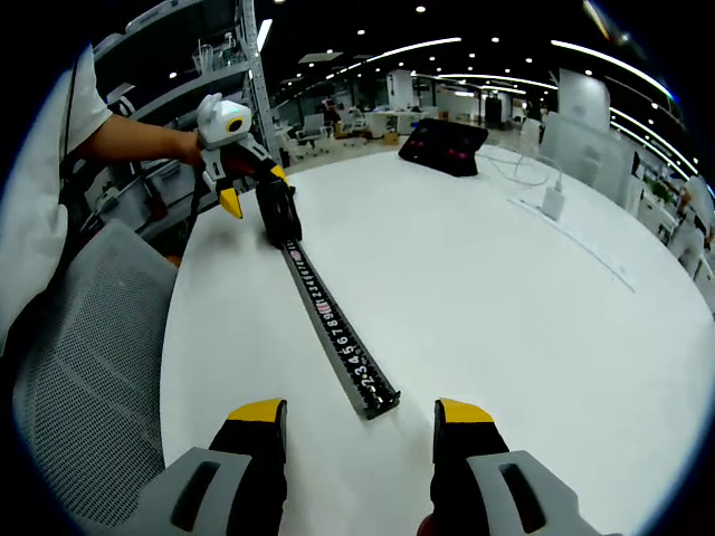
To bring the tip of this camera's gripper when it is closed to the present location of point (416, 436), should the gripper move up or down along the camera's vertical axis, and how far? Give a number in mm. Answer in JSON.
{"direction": "down", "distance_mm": 33}

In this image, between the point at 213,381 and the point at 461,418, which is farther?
the point at 213,381

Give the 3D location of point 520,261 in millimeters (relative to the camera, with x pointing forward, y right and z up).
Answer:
(225, 180, 24)

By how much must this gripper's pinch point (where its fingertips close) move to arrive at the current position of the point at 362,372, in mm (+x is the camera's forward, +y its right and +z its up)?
(27, -3, 1)

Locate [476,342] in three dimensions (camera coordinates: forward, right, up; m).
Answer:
(0.165, 0.089, -0.046)

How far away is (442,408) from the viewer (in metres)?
0.090

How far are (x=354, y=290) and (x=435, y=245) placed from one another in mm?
114

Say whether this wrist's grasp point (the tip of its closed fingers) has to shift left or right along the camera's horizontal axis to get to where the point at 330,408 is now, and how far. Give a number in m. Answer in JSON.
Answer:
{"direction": "left", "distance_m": 0.025}

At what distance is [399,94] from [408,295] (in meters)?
5.878

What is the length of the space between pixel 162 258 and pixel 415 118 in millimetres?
4898

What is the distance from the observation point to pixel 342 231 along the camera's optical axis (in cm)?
32.3

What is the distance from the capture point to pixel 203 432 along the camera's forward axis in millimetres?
127

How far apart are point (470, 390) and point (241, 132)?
0.420 m

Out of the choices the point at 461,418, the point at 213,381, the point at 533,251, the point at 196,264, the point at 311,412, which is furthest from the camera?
the point at 196,264

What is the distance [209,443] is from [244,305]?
151mm

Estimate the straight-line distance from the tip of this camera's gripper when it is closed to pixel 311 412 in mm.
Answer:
49

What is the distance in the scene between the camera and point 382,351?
0.175 m

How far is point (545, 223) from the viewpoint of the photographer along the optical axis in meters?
0.280

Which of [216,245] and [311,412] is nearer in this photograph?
[311,412]

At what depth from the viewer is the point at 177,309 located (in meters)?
0.249

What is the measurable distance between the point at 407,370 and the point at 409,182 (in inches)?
15.21

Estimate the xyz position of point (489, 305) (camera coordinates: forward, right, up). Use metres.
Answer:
(0.189, 0.114, -0.020)

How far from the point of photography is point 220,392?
0.512ft

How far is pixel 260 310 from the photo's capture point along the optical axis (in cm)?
22.4

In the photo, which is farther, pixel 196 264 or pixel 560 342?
pixel 196 264

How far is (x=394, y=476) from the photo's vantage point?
10.5cm

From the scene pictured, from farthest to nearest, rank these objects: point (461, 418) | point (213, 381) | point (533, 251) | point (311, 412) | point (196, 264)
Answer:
point (196, 264), point (533, 251), point (213, 381), point (311, 412), point (461, 418)
